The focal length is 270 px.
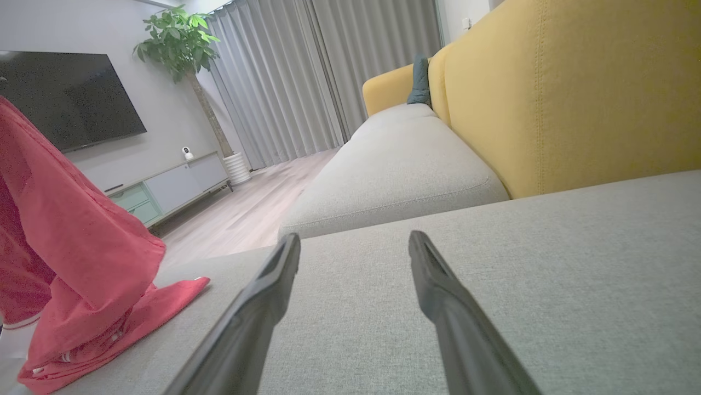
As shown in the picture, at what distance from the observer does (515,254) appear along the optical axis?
26.5cm

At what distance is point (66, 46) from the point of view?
206.3 centimetres

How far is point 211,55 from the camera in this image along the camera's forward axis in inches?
116.03

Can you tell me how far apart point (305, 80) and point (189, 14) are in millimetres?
1443

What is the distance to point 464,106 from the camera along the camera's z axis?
95.0cm

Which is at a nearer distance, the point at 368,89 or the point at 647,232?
the point at 647,232

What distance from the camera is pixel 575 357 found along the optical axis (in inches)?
6.53

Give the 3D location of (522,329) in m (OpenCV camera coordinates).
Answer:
(0.124, 0.080, 0.193)

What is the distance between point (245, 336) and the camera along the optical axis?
6.7cm

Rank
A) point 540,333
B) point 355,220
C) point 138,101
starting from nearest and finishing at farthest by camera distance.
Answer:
point 540,333 → point 355,220 → point 138,101

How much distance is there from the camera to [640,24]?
34.1 centimetres

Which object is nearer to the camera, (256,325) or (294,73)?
(256,325)

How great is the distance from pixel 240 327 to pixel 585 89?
546 millimetres

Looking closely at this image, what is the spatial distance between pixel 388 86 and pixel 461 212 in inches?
98.93

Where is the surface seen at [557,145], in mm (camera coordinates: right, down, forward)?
(344, -123, 440)

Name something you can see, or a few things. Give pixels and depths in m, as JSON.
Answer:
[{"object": "garment", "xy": [82, 263], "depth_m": 0.290}, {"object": "yellow sofa backrest", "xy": [575, 93], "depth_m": 0.397}, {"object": "potted plant", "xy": [181, 39], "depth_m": 2.724}]

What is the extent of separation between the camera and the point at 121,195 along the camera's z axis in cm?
201.1

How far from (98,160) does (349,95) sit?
2.750 meters
